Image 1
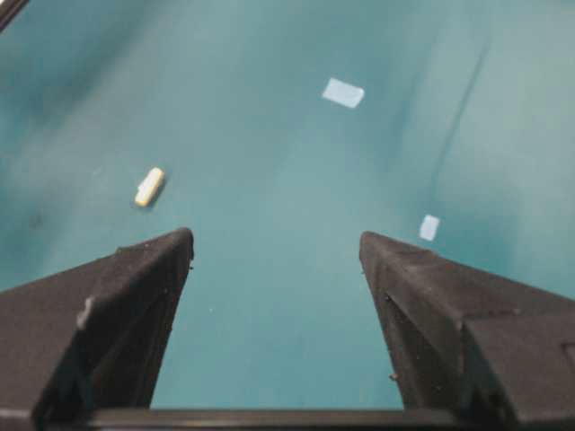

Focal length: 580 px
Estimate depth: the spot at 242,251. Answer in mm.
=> about 369 millimeters
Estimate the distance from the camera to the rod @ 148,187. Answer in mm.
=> about 360 millimeters
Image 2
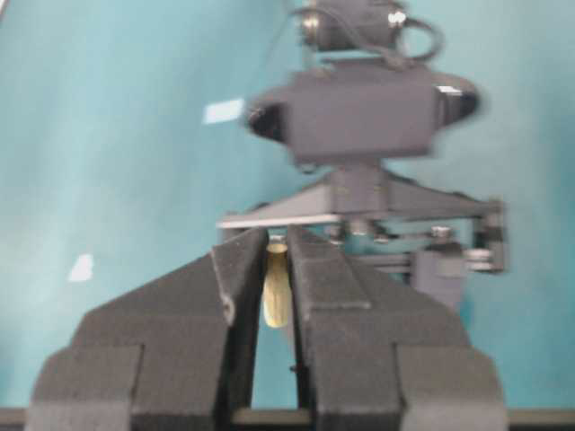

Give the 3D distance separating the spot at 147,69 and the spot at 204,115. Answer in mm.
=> about 74 millimeters
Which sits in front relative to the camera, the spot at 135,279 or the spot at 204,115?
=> the spot at 135,279
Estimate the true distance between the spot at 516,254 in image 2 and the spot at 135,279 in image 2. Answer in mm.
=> about 239 millimeters
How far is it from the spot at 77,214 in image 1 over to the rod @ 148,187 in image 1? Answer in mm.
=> about 45 millimeters
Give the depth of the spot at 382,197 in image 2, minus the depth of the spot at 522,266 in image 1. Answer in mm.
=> -116 millimeters
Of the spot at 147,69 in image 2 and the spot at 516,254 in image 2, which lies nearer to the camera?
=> the spot at 516,254 in image 2
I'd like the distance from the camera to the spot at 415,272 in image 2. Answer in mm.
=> about 294 millimeters
